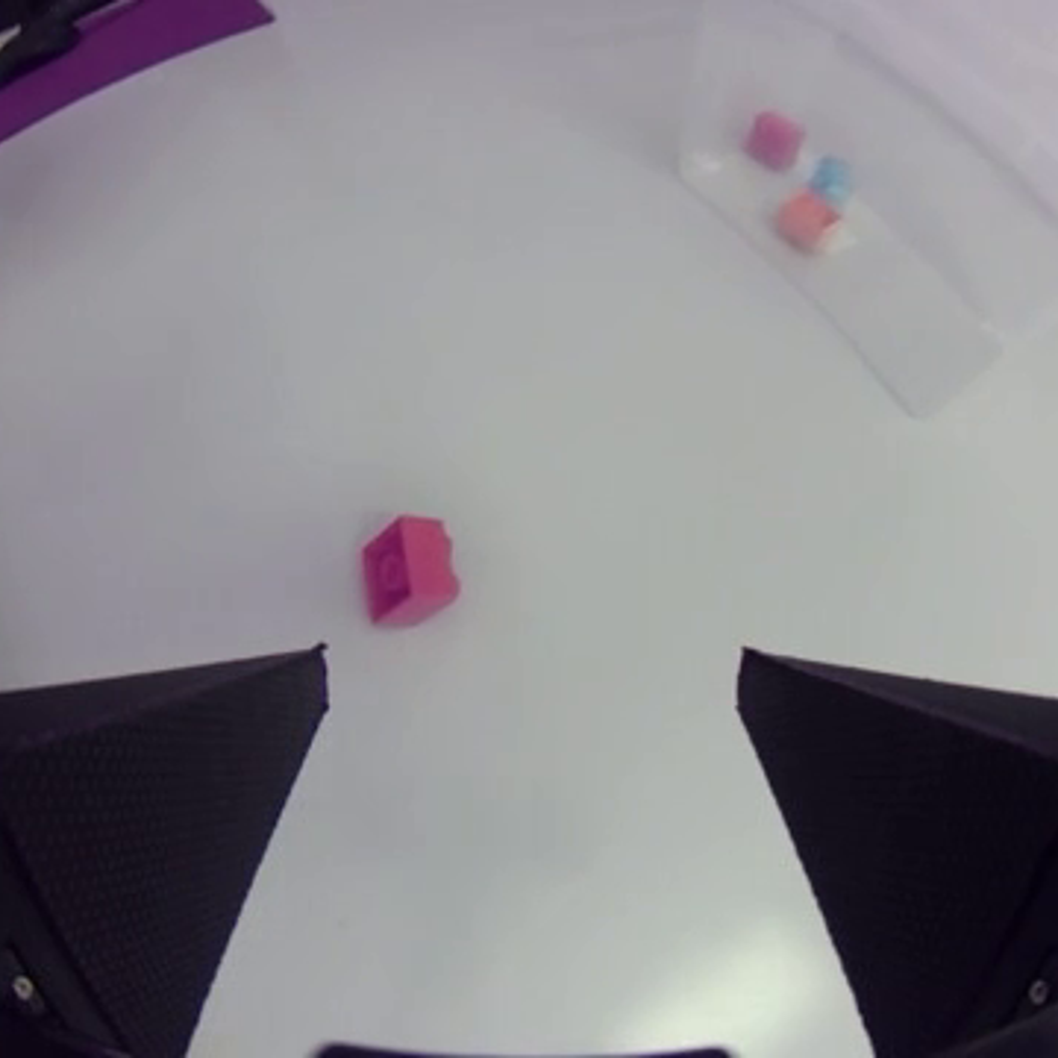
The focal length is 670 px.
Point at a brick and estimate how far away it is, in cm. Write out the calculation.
Position in the image: (409, 568)
Endpoints: (397, 519), (418, 620)
Span in the image = √((418 - 397)² + (620 - 519)²) = 103 px
Physical span ≈ 3.7 cm
Depth = focal length × physical span / span in the image = 670 × 3.7 / 103 = 24.1 cm
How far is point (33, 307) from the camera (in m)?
0.303
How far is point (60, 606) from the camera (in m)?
0.235
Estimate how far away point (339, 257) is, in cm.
33.4
